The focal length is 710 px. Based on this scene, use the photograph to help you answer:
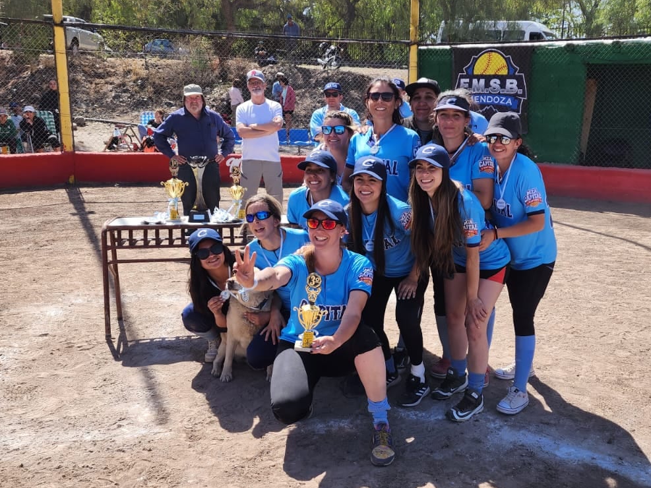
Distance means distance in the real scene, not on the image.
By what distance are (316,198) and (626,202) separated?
7.58 metres

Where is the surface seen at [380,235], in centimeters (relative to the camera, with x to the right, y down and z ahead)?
(31, -5, 393)

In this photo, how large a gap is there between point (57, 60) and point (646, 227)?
8.51 m

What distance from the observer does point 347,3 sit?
2008 centimetres

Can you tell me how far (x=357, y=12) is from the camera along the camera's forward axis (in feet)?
65.0

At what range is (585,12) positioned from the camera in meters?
21.0

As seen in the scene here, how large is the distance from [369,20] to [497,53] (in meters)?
7.07

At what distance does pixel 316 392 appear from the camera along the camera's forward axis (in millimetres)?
4324

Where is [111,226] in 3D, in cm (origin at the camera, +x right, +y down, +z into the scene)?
(-146, -12, 509)

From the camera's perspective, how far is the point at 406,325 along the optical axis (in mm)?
4037

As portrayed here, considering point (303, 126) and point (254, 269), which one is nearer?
point (254, 269)

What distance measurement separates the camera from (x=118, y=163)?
11.9m

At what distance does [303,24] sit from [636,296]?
1738 cm

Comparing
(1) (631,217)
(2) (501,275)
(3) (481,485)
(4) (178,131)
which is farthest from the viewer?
(1) (631,217)

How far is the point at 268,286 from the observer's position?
3.64 metres

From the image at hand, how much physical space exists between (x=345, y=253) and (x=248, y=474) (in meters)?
1.18

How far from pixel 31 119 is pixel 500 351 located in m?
10.8

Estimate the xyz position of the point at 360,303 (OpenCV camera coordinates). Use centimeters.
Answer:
(18, 30, 356)

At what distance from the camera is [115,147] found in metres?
15.3

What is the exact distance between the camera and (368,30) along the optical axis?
15.8m

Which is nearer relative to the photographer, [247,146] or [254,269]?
[254,269]

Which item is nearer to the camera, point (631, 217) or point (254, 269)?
point (254, 269)

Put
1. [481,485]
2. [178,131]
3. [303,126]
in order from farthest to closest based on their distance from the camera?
[303,126], [178,131], [481,485]
